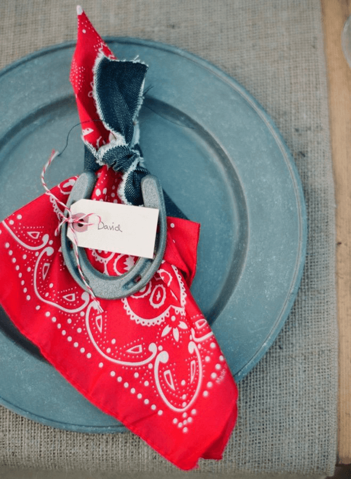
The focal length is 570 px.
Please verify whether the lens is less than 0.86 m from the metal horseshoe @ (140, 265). Yes
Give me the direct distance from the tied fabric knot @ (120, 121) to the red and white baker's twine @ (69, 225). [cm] ~10.0 cm
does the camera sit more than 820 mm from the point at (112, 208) No
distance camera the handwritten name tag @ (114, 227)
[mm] ~467 mm
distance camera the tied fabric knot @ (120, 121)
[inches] ~19.1 in
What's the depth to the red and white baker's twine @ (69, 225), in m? ~0.467 m
